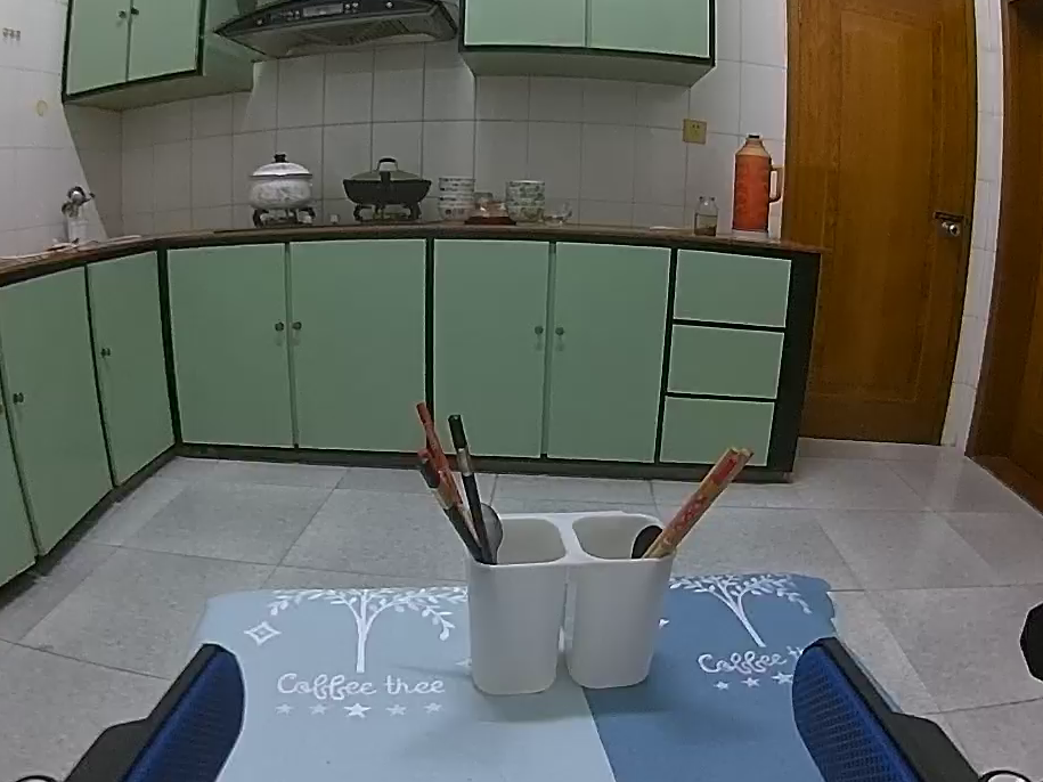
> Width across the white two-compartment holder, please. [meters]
Maybe 0.143 m.
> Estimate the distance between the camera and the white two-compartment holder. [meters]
0.483 m.
